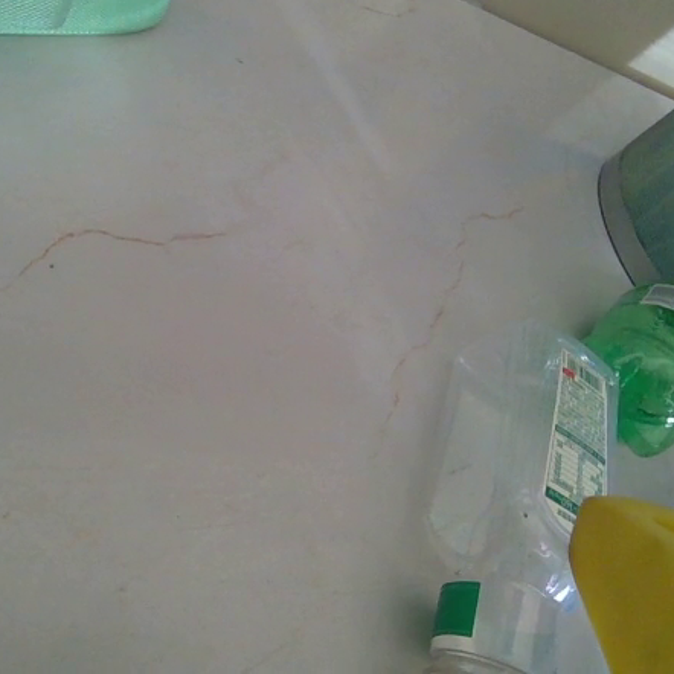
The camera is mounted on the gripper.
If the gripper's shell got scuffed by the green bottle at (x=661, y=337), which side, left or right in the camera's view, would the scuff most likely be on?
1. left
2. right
2
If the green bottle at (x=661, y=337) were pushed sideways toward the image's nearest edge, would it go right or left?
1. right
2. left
1
